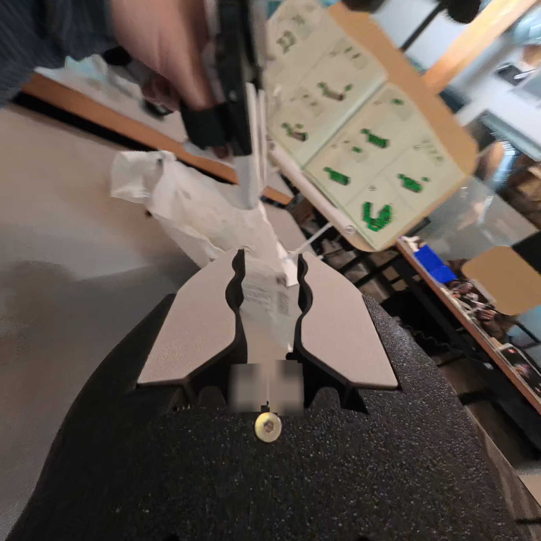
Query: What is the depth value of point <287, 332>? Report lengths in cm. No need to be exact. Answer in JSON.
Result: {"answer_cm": 36}
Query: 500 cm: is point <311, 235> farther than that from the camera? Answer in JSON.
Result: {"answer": false}
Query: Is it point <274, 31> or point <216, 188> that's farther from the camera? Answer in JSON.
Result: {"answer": "point <274, 31>"}
